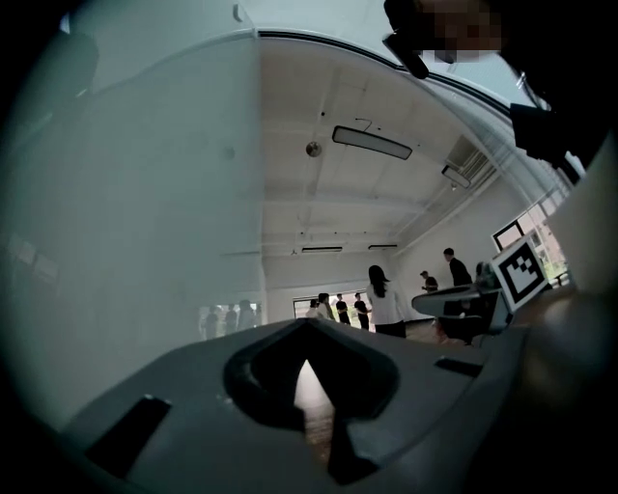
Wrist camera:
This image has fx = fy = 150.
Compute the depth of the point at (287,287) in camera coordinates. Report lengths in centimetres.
483.7cm
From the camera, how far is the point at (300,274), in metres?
5.064m
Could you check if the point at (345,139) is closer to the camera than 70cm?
Nope
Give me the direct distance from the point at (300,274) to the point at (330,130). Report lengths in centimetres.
424.3cm
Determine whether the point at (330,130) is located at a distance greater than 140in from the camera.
Nope
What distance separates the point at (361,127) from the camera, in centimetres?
198.9cm
